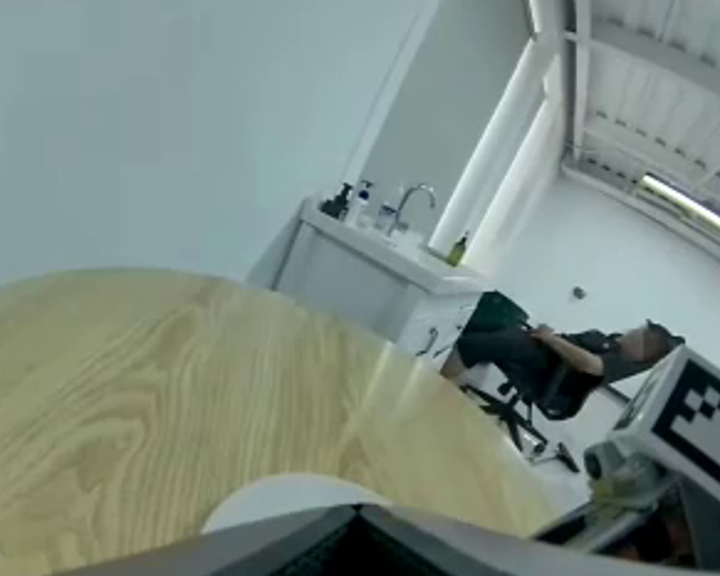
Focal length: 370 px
point [253, 142] observed depth (centimeters): 95
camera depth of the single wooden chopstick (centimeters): No single wooden chopstick visible.
seated person (x, y): [557, 352]
